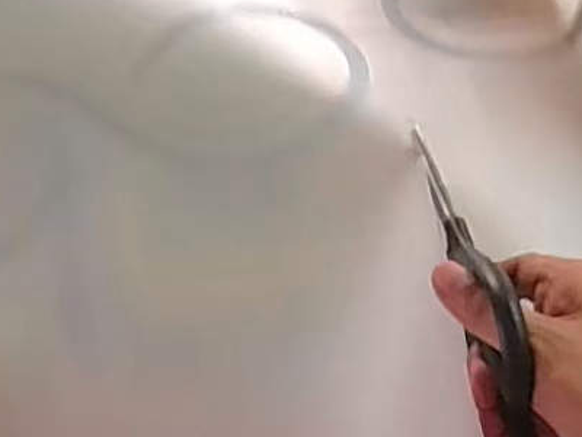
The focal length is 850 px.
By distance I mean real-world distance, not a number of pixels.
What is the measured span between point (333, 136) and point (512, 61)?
12.3cm

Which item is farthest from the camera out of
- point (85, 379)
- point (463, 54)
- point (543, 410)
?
point (463, 54)

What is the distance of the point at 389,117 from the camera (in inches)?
17.96

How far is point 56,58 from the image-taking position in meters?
0.531

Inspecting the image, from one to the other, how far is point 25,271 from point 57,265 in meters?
0.018

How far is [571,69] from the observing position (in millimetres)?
499

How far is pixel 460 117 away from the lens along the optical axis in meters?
0.454

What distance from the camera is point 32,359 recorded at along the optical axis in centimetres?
44.2

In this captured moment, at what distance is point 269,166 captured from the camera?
465mm

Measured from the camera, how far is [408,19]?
526 millimetres

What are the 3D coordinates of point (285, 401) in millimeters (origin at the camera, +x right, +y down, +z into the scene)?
(-2, 84, 390)

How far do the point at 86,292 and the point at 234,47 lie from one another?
0.568ft

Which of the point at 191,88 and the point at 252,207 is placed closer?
the point at 252,207

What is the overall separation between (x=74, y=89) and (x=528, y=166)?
271 mm

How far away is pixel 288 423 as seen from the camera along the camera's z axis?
0.383 m

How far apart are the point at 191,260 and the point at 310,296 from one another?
0.073 m

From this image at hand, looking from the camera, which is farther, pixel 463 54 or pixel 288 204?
pixel 463 54

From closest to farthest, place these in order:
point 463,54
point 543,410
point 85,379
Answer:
point 543,410
point 85,379
point 463,54

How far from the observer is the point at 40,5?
564mm

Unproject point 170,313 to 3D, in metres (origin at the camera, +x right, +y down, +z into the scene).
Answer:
(-0.061, 0.049, 0.438)

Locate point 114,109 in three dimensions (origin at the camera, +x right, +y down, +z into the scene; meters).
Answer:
(-0.103, -0.063, 0.504)

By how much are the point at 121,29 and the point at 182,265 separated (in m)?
0.175

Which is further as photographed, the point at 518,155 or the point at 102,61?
the point at 102,61
